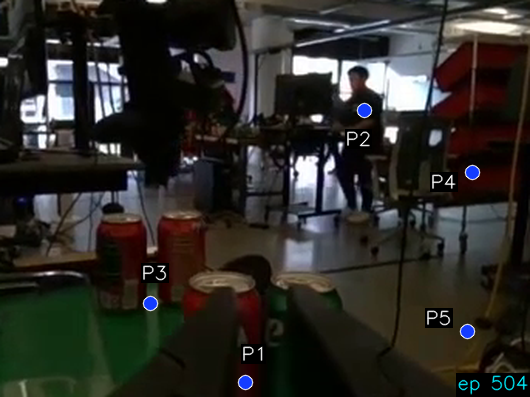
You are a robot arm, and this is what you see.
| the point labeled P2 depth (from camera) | 15.7 ft |
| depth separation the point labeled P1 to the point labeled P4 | 11.1 ft |
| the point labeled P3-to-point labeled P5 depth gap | 6.7 ft |
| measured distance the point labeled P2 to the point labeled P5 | 8.4 ft |
